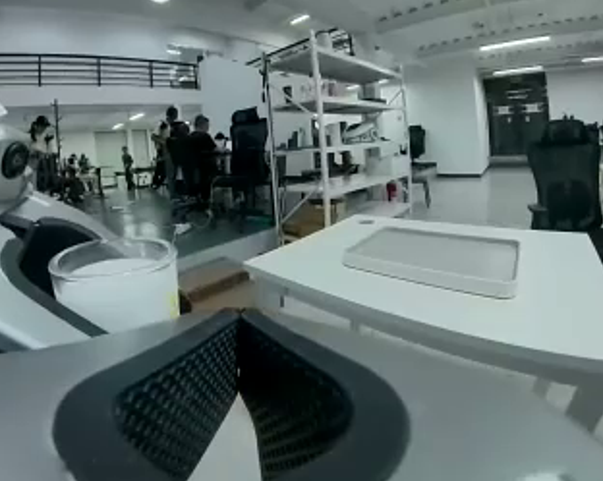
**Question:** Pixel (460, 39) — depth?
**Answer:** Pixel (460, 39) sits about 14.4 feet away.

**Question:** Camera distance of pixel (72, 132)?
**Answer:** The depth is 17.5 feet.

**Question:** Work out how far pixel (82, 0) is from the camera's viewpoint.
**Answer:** That's 12.5 feet.

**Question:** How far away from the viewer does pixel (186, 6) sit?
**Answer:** Its depth is about 17.2 feet.

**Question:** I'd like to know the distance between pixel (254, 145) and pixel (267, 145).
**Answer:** Best guess: 0.5 feet.

